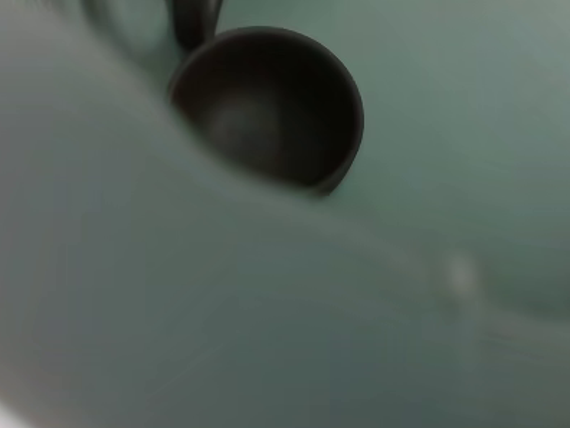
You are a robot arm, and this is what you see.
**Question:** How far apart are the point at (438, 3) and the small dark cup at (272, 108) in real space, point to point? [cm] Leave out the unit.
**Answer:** 6.8

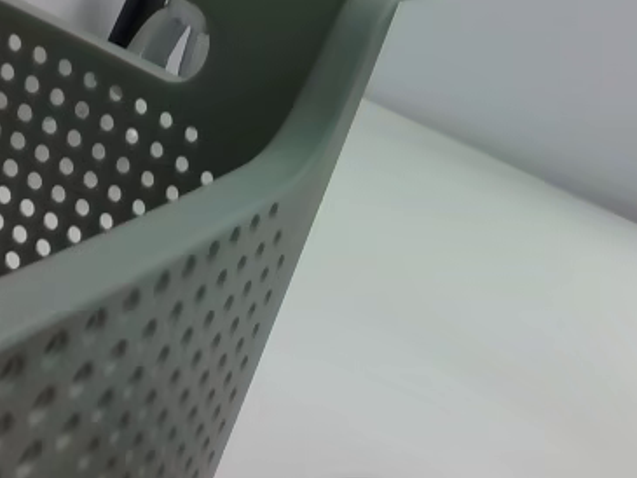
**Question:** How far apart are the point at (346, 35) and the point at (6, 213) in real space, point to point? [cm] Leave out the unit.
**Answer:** 18.3

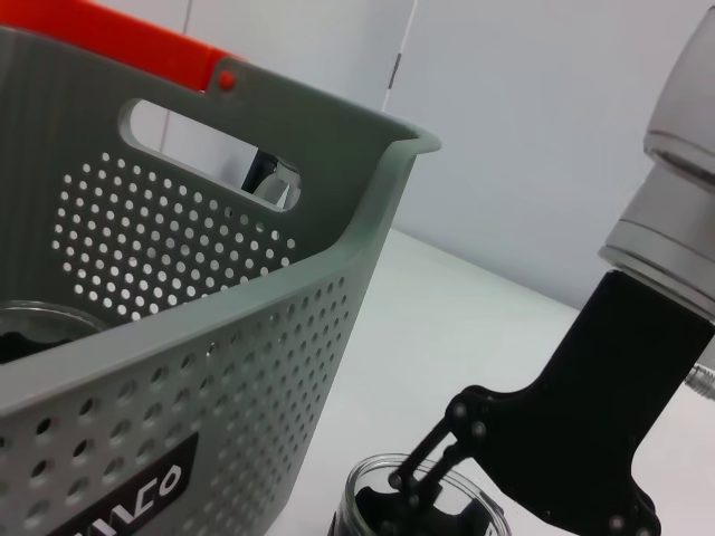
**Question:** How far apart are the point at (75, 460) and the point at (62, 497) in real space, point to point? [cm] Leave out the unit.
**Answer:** 0.8

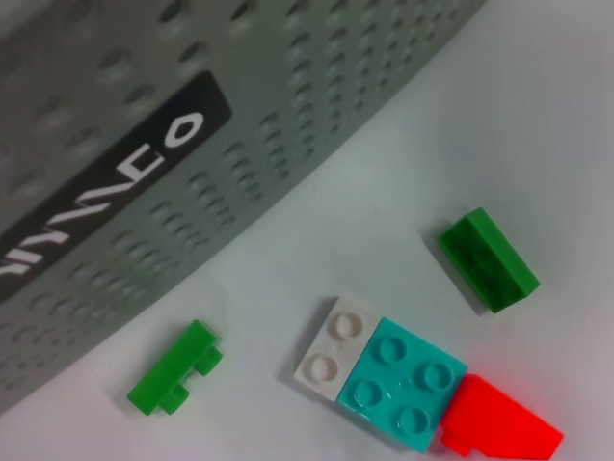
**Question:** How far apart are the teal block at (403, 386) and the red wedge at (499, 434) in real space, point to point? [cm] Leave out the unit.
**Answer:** 3.1

